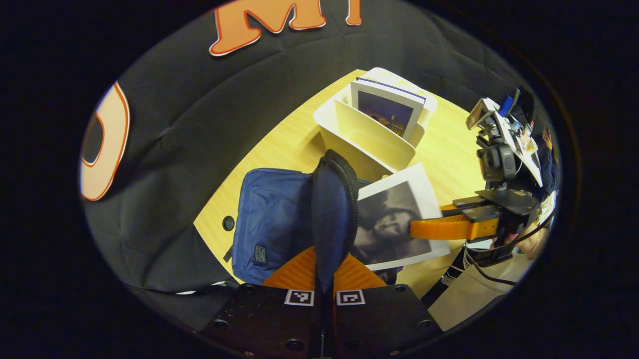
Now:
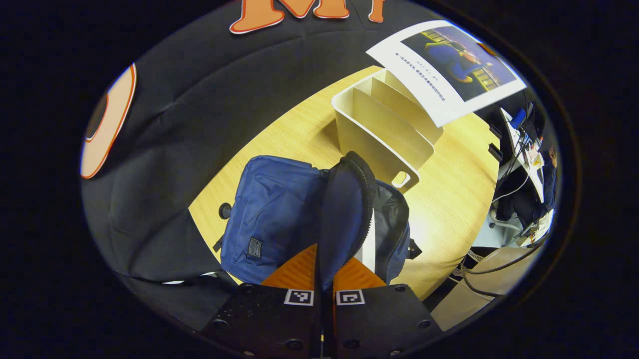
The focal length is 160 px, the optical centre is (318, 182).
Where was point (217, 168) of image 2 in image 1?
[217, 183]
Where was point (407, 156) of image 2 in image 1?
[389, 161]
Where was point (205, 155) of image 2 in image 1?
[205, 172]
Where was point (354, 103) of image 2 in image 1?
[337, 115]
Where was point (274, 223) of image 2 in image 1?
[274, 231]
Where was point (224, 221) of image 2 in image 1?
[230, 233]
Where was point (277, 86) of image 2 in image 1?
[264, 103]
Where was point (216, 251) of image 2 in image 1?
[227, 261]
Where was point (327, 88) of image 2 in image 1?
[313, 97]
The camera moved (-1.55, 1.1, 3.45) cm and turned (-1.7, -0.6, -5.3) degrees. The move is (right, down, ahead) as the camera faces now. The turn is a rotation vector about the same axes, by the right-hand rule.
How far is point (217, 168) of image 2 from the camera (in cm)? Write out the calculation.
Match in image 1: (217, 183)
Lens distortion: too large to triangulate
Depth ≈ 45.0 cm
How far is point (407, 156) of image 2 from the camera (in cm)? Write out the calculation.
Match in image 1: (389, 161)
Lens distortion: too large to triangulate
Depth ≈ 35.5 cm
